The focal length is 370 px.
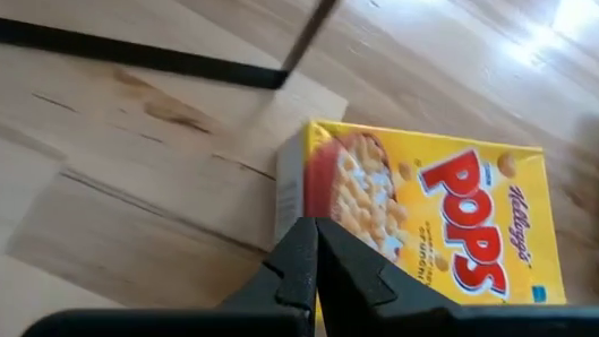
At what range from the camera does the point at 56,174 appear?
0.144m

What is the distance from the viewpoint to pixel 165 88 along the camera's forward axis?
0.165m

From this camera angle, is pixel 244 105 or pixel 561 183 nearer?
pixel 244 105

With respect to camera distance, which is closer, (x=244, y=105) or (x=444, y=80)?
(x=244, y=105)

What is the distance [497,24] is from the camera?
24.3cm

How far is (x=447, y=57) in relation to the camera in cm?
22.3

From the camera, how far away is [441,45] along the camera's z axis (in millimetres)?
223

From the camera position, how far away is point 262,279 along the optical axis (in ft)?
0.221

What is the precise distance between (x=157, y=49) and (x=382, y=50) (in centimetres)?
12.0

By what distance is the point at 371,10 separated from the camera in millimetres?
212

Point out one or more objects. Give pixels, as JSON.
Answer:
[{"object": "yellow box", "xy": [430, 218]}]

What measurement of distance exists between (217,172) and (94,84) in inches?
2.58

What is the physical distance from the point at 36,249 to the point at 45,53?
0.082 meters

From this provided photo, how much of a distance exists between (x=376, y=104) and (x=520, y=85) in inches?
4.23

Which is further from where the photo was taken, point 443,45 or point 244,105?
point 443,45

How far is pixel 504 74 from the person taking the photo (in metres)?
0.235

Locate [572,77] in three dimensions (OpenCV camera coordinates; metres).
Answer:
(0.186, -0.062, 0.255)

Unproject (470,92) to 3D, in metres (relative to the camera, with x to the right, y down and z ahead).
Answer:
(0.102, -0.046, 0.223)
